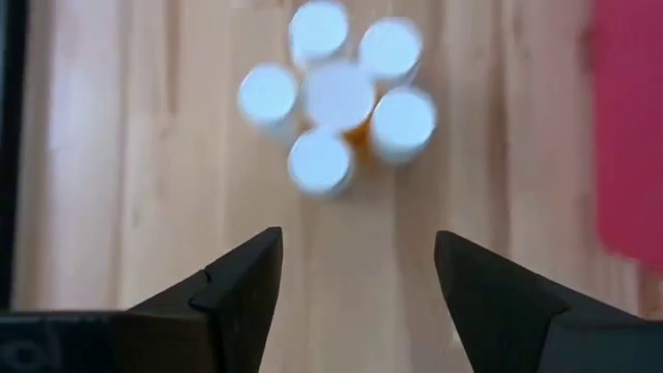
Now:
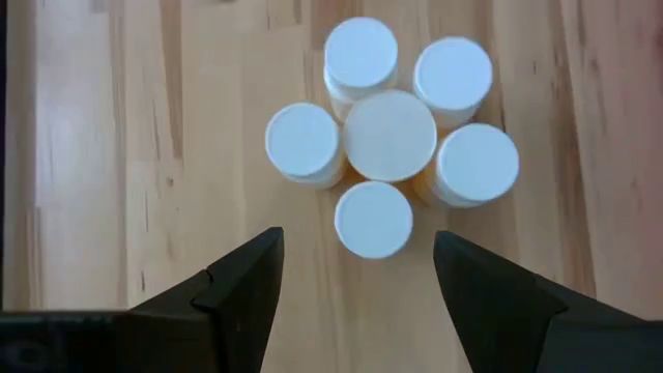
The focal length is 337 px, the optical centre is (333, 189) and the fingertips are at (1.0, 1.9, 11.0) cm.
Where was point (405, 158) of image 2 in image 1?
[349, 111]
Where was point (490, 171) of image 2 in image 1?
[413, 121]
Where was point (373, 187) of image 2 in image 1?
[322, 132]
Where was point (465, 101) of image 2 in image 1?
[398, 69]
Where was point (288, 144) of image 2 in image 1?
[258, 93]
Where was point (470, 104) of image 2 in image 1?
[402, 72]
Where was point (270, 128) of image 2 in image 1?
[244, 82]
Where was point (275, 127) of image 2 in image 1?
[247, 81]
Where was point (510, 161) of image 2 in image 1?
[427, 114]
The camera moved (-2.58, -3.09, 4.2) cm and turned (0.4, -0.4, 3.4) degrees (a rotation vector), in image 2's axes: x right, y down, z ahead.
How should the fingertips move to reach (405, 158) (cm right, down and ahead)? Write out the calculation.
In image 1: (349, 111)
Lens distortion: small
Corrected for the turn = (349, 111) rotated by (-0.4, 0.4, -3.4) degrees = (347, 113)
Parallax in x = 347 - 405 = -58 px
Pixels from centre = 347 - 333 = 14 px
Depth = (focal length × move right - pixels from centre × move ahead) / parallax = (337 × (-2.58) - 14 × 4.2) / (-58) = (-869.46 - 58.8) / (-58) = -928.26 / (-58) = 16.0 cm
Right of the camera = (x - centre x) × depth / focal length = (405 - 333) × 16.0 / 337 = 3.4 cm
Down from the camera = (y - centre y) × depth / focal length = (158 - 189) × 16.0 / 337 = -1.5 cm
Offset = (right, down, depth) - fingertips = (3.4, -1.5, 16.0) - (1.0, 1.9, 11.0) = (2.4, -3.4, 5.0) cm
Would closing now pinch that exact spot? no
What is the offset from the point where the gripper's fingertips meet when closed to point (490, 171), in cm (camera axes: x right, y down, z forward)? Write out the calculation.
In image 1: (413, 121)
Lens distortion: small
Corrected for the turn = (413, 121) rotated by (-0.4, 0.4, -3.4) degrees = (411, 119)
Parallax in x = 411 - 490 = -79 px
Pixels from centre = 411 - 333 = 78 px
Depth = (focal length × move right - pixels from centre × move ahead) / parallax = (337 × (-2.58) - 78 × 4.2) / (-79) = (-869.46 - 327.6) / (-79) = -1197.06 / (-79) = 15.2 cm
Right of the camera = (x - centre x) × depth / focal length = (490 - 333) × 15.2 / 337 = 7.1 cm
Down from the camera = (y - centre y) × depth / focal length = (171 - 189) × 15.2 / 337 = -0.8 cm
Offset = (right, down, depth) - fingertips = (7.1, -0.8, 15.2) - (1.0, 1.9, 11.0) = (6.1, -2.7, 4.2) cm
Would closing now pinch that exact spot? no
